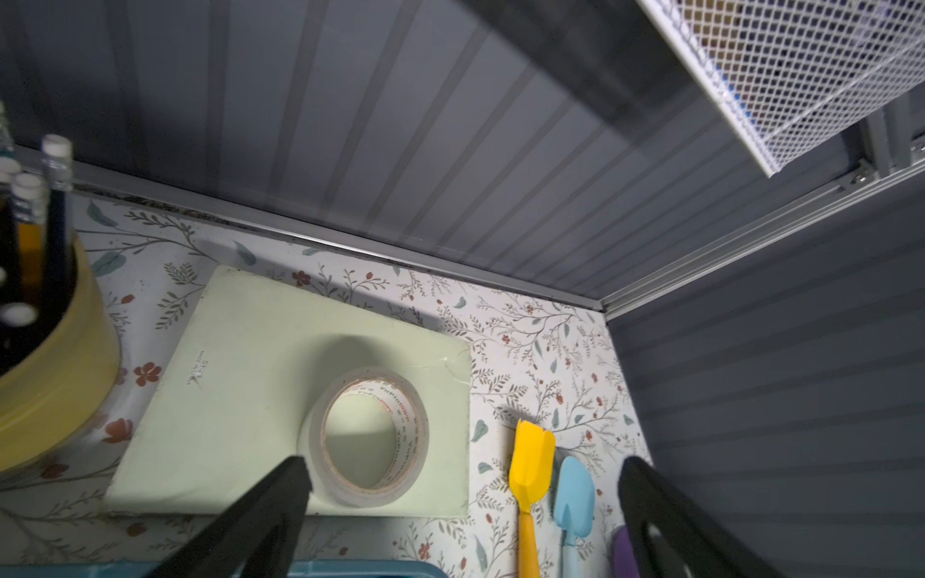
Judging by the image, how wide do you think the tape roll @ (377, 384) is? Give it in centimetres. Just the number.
9.9
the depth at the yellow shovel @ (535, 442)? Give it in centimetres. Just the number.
43.0
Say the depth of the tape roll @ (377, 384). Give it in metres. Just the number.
0.286
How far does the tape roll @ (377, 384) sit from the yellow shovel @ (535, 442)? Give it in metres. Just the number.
0.251
